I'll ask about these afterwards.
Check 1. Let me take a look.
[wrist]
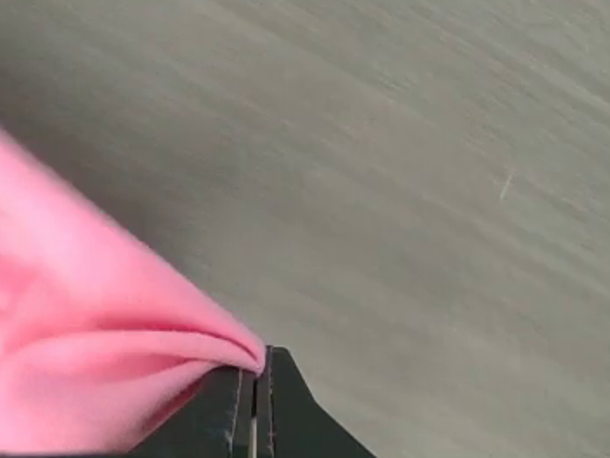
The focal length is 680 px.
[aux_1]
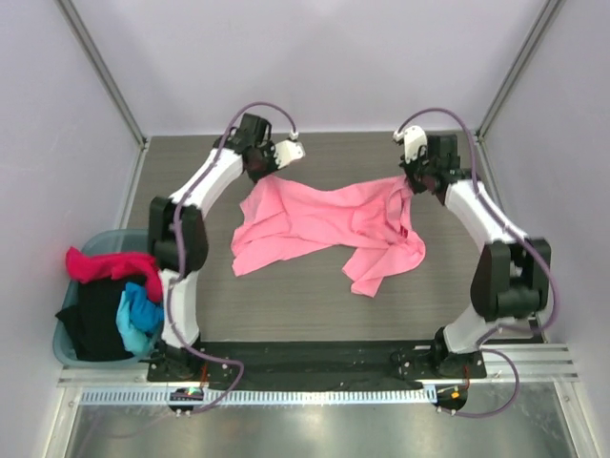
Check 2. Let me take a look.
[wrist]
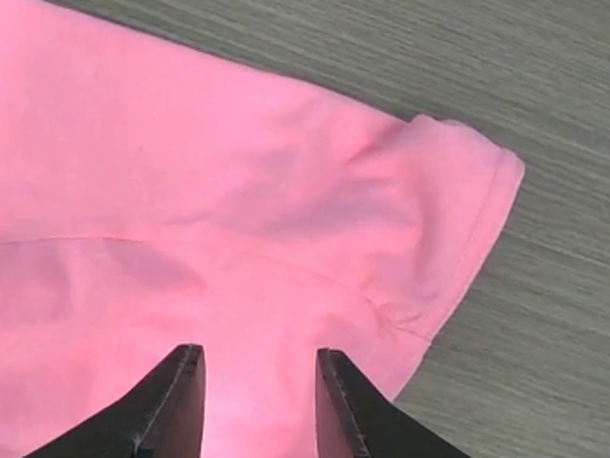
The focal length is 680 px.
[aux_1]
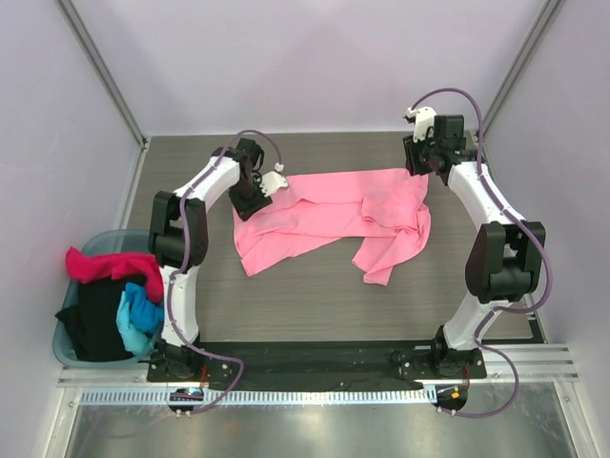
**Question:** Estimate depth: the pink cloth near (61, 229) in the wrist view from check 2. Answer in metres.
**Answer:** 0.293 m

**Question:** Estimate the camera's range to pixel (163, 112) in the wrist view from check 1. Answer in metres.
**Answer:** 0.279 m

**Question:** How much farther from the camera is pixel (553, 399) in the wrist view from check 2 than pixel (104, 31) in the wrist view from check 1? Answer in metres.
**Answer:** 0.048 m

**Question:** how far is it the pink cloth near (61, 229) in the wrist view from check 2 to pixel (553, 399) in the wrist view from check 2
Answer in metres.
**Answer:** 0.240 m

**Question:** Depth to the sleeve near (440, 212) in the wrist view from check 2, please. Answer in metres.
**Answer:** 0.281 m

